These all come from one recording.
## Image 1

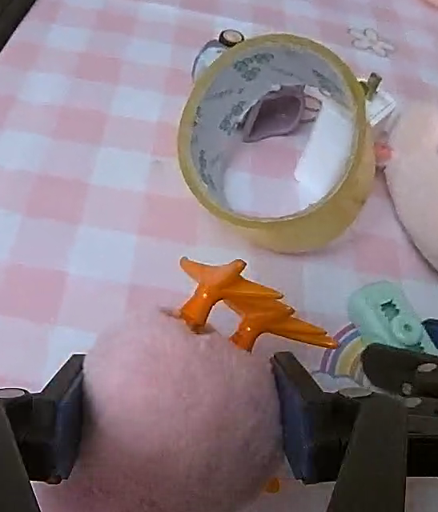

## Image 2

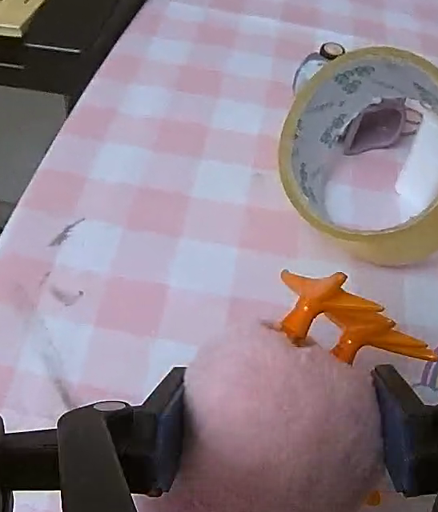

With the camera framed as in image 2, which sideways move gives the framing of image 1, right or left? right
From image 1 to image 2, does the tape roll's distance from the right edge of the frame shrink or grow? shrink
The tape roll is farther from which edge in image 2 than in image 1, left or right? left
